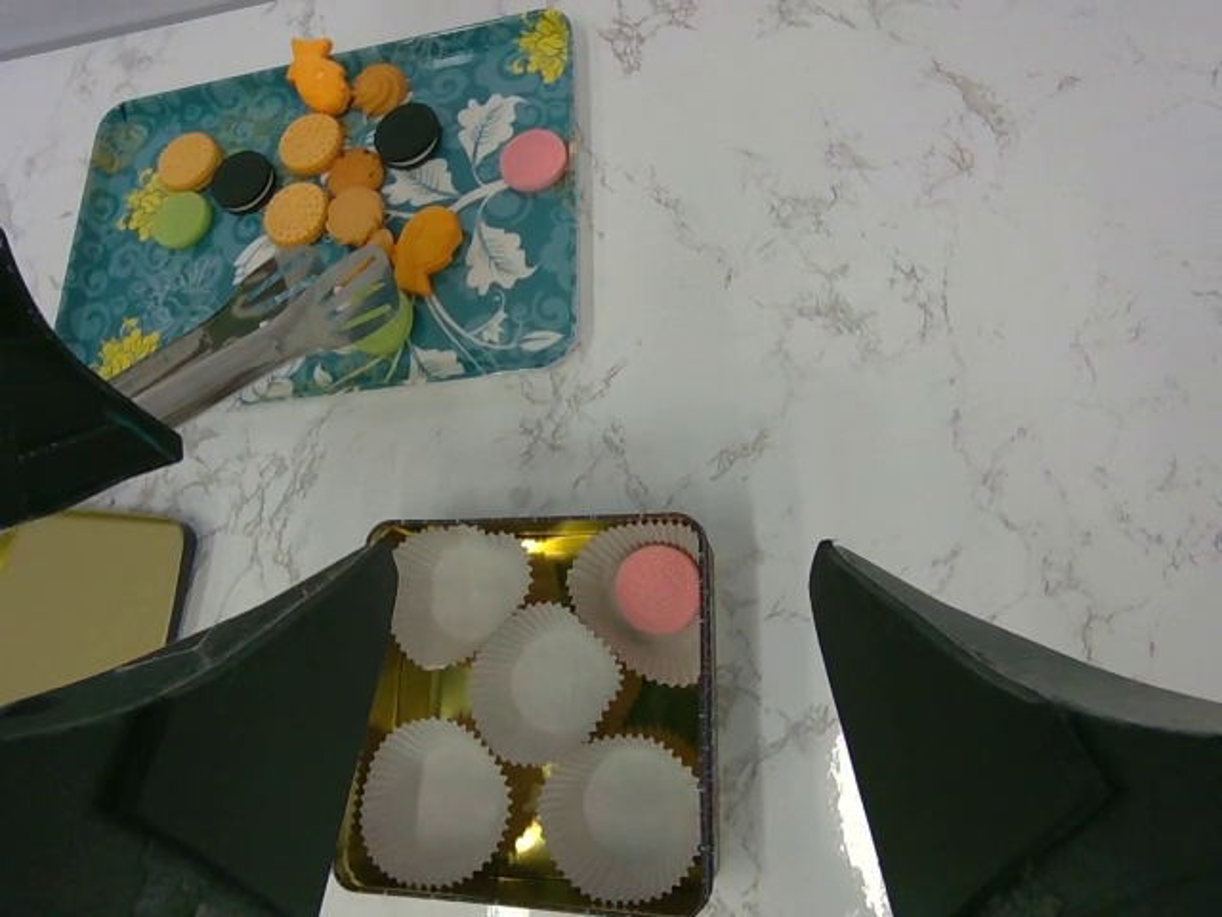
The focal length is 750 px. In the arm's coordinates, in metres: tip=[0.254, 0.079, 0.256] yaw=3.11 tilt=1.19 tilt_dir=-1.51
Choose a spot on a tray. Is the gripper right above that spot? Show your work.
Tray: pixel (499, 314)
Going straight down, the gripper lands at: (707, 643)
Error right in the picture: about -0.120 m
Error up in the picture: about 0.199 m
Picture right, in the arm's axes = (cos(yaw), sin(yaw)) = (cos(3.11), sin(3.11)) = (-1.000, 0.032)
Picture up, in the arm's axes = (-sin(yaw), cos(yaw)) = (-0.032, -1.000)
Move = error right * picture right + error up * picture up = -0.120 * (-1.000, 0.032) + 0.199 * (-0.032, -1.000) = (0.114, -0.203) m
Target = tip + move = (0.254, 0.079) + (0.114, -0.203) = (0.368, -0.124) m
Length of the move = sqrt(0.114^2 + (-0.203)^2) = 0.233 m
Lined up (within 0.02 m)? 0.233 >= 0.02, so no
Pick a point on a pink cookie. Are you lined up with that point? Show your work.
Pink cookie: pixel (655, 577)
Going straight down, the gripper lands at: (707, 643)
Error right in the picture: about -0.027 m
Error up in the picture: about 0.034 m
Picture right, in the arm's axes = (cos(yaw), sin(yaw)) = (cos(3.11), sin(3.11)) = (-1.000, 0.032)
Picture up, in the arm's axes = (-sin(yaw), cos(yaw)) = (-0.032, -1.000)
Move = error right * picture right + error up * picture up = -0.027 * (-1.000, 0.032) + 0.034 * (-0.032, -1.000) = (0.026, -0.035) m
Target = tip + move = (0.254, 0.079) + (0.026, -0.035) = (0.280, 0.044) m
Length of the move = sqrt(0.026^2 + (-0.035)^2) = 0.044 m
Lined up (within 0.02 m)? 0.044 >= 0.02, so no
